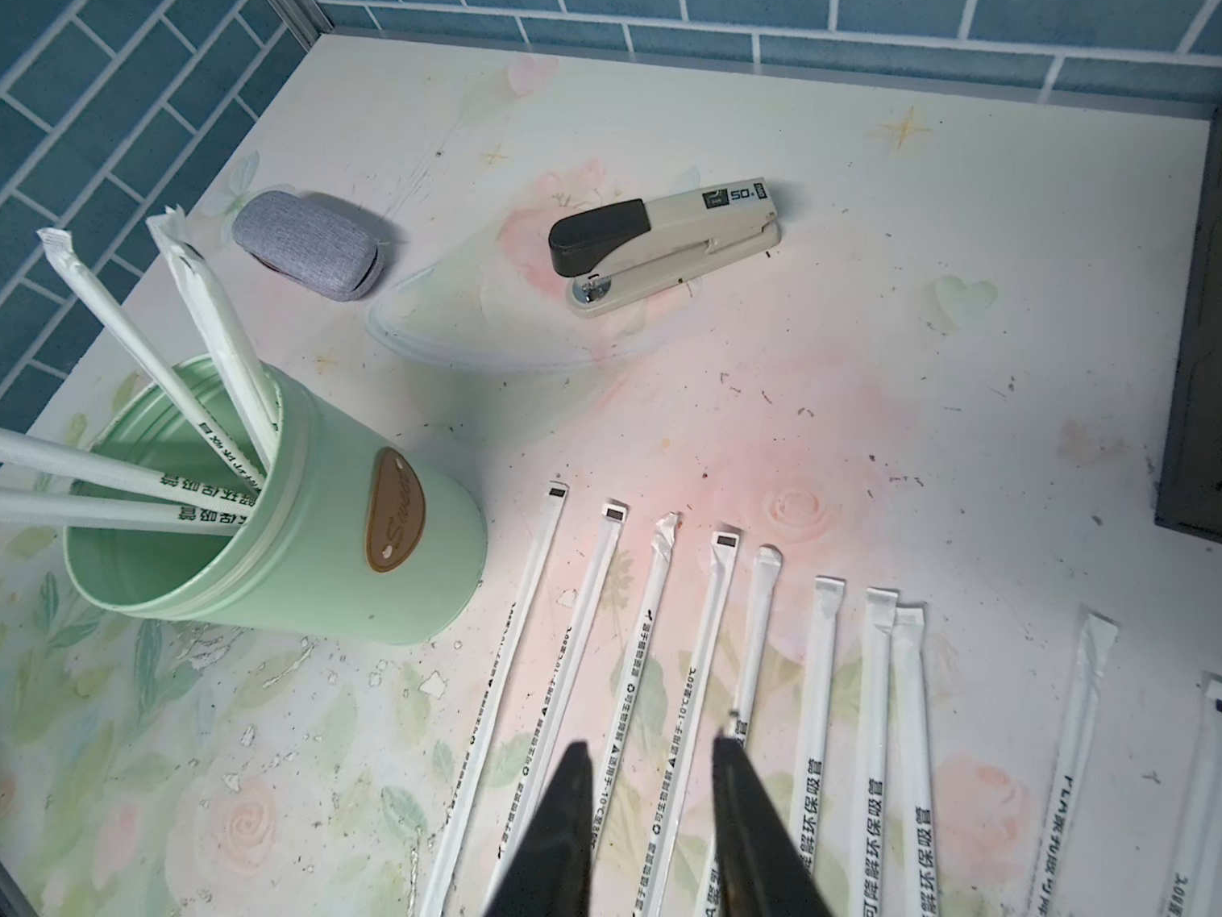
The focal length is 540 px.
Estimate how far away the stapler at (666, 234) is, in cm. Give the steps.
True size ≈ 14.6 cm
Edge pixels: (558, 274), (771, 197)
Size in the image = sqrt((771 - 558)^2 + (274 - 197)^2) = 226 px
Distance from the camera = focal length * true size / size in the image = 540 * 14.6 / 226 = 34.9 cm
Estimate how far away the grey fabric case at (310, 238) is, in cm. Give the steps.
True size ≈ 6.2 cm
Edge pixels: (291, 277), (326, 208)
Size in the image = sqrt((326 - 291)^2 + (277 - 208)^2) = 77 px
Distance from the camera = focal length * true size / size in the image = 540 * 6.2 / 77 = 43.5 cm
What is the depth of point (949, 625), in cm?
27.4
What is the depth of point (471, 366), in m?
0.406
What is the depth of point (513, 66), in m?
0.526
